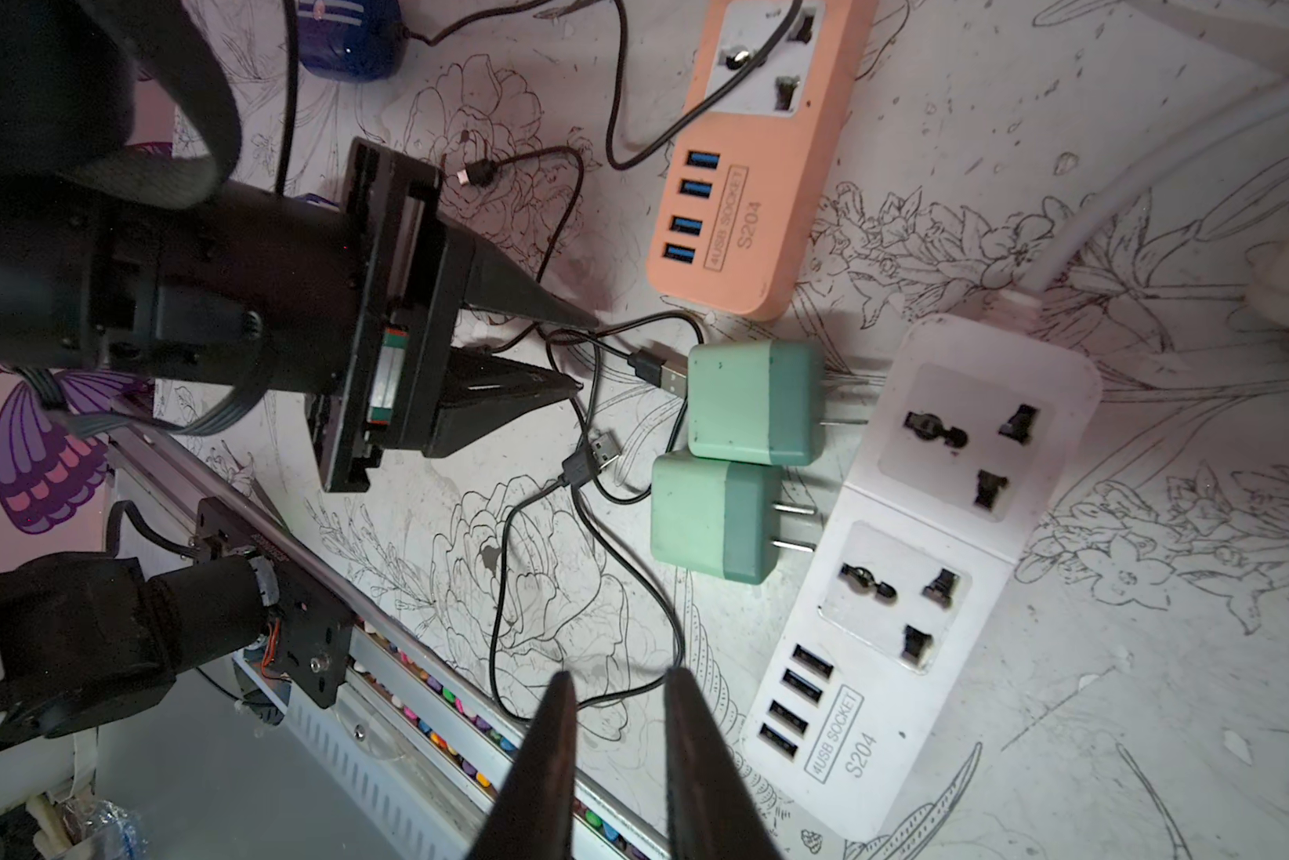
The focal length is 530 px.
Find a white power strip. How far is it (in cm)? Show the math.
Pixel: (921, 543)
Opposite edges: (788, 798), (1036, 302)
Apparent size = sqrt((1036 - 788)^2 + (798 - 302)^2) = 555 px
Real size ≈ 17.1 cm
Distance = focal length * real size / apparent size = 530 * 17.1 / 555 = 16.3 cm
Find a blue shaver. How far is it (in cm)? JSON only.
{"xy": [348, 19], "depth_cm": 28.8}
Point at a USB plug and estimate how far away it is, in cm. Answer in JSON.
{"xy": [658, 372], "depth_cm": 22.6}
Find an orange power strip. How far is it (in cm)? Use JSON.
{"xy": [758, 183], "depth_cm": 18.0}
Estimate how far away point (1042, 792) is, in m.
0.172
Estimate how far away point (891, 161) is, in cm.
18.7
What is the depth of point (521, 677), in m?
0.284
